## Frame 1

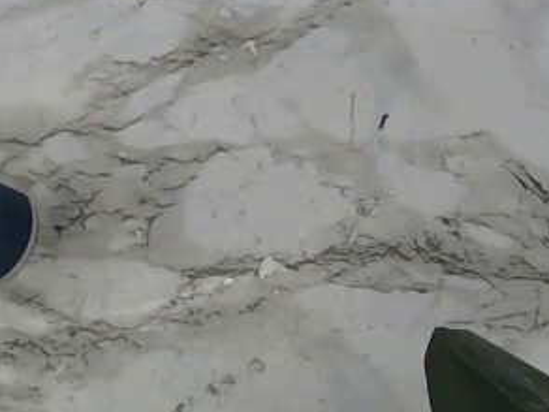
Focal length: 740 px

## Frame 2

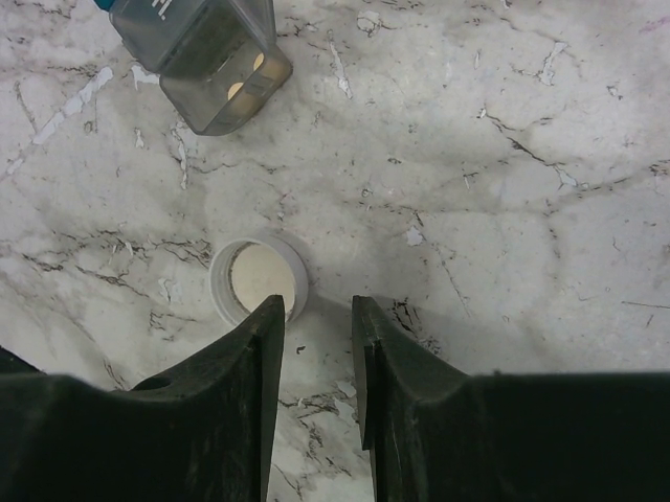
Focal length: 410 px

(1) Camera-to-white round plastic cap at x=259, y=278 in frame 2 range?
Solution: ~169 millimetres
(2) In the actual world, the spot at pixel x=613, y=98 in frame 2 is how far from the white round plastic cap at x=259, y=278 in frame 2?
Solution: ~134 millimetres
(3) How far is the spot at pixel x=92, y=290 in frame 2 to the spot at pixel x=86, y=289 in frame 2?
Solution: ~5 millimetres
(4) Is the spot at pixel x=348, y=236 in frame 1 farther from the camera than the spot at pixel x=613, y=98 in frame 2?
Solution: yes
